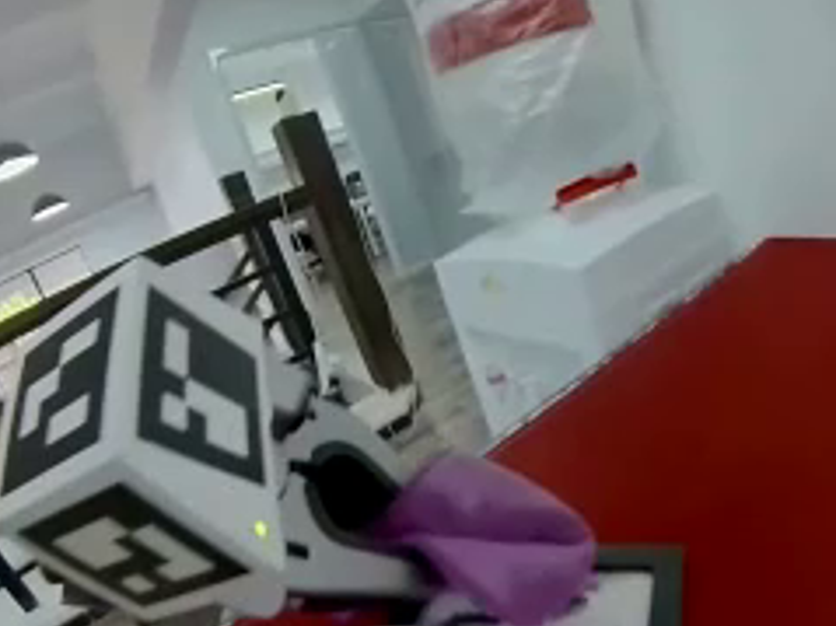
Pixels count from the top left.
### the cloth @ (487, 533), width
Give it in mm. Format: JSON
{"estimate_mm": 61}

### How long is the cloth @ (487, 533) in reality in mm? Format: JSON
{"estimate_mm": 99}

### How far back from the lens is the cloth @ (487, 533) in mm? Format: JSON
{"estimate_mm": 243}

